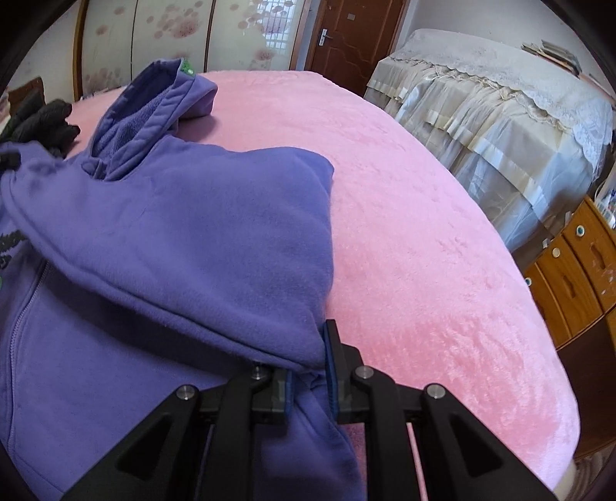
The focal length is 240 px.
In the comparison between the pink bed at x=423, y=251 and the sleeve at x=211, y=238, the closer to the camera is the sleeve.
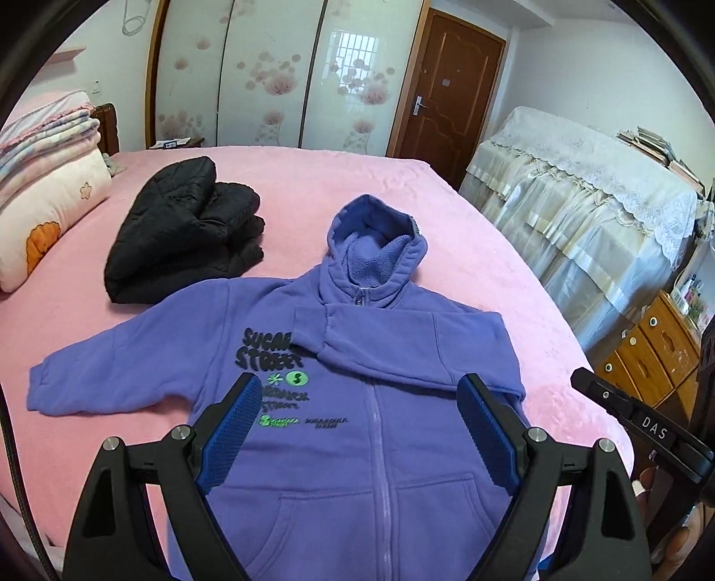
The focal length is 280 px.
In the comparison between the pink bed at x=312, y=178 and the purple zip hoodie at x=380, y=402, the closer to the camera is the purple zip hoodie.
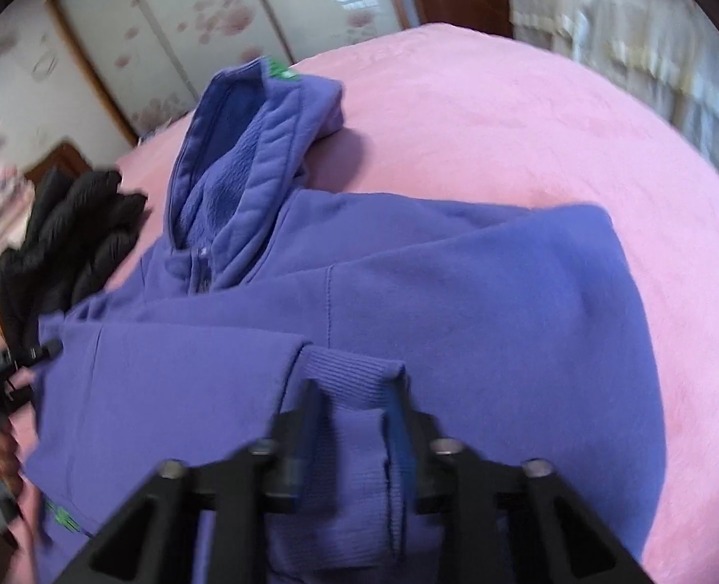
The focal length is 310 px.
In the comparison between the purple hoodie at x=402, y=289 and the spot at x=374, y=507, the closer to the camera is the spot at x=374, y=507.
